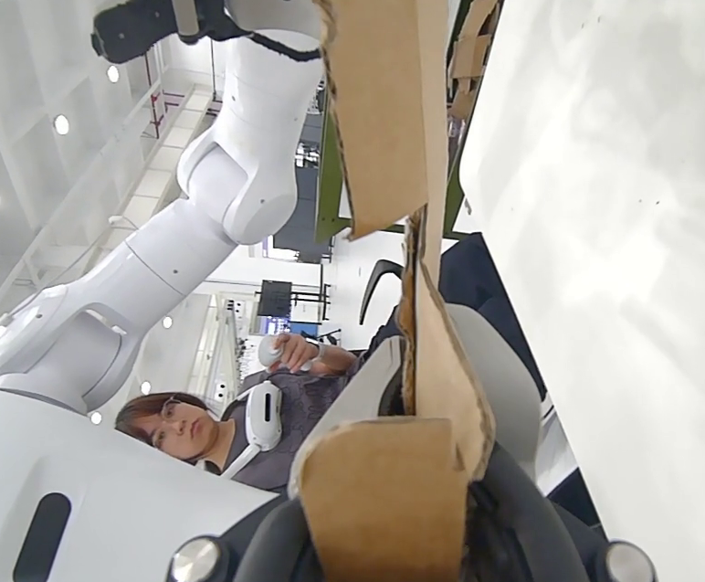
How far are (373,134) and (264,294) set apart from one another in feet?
18.632

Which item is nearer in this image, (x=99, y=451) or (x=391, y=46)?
(x=391, y=46)

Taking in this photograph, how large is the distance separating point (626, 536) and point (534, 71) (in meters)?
0.425

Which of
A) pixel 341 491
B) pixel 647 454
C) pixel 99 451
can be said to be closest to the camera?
pixel 341 491

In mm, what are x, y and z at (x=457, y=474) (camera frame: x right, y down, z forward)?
(15, 28, 65)

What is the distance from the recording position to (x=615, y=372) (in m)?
0.282

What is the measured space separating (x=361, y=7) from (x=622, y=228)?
279 mm

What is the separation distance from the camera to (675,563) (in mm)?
210

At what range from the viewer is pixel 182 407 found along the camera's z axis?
1051 millimetres

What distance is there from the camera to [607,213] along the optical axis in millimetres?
304

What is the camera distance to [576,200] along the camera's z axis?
0.345 m

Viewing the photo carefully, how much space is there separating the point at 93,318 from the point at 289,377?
24.56 inches

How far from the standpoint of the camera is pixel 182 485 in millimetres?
427

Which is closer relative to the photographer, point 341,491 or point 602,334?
point 341,491

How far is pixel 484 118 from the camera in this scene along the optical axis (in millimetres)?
556

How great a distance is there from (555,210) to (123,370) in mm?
517

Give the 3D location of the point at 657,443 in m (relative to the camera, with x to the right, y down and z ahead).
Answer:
(0.187, 0.094, 0.235)

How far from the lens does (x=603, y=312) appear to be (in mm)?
303

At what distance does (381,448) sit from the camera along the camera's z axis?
0.065m

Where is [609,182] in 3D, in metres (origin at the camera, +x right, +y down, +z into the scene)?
(0.186, -0.083, 0.302)

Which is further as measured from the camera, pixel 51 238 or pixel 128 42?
pixel 51 238

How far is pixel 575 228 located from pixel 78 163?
7018 mm

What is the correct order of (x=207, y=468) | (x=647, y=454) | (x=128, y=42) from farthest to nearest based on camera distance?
(x=207, y=468) > (x=647, y=454) > (x=128, y=42)
